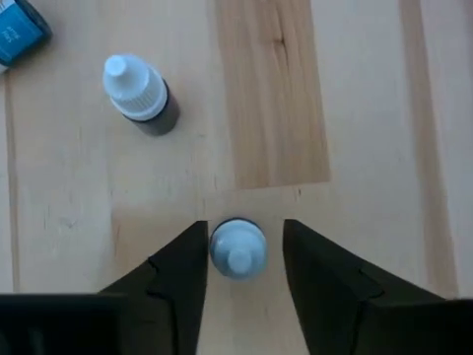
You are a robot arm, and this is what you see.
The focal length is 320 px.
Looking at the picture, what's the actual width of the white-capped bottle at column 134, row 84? The white-capped bottle at column 134, row 84: about 1.7 cm.
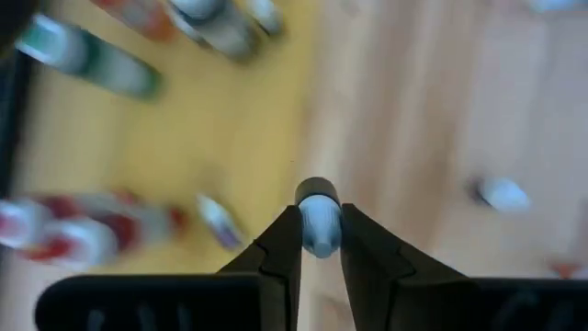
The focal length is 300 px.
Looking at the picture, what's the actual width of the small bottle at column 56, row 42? The small bottle at column 56, row 42: about 3.0 cm.
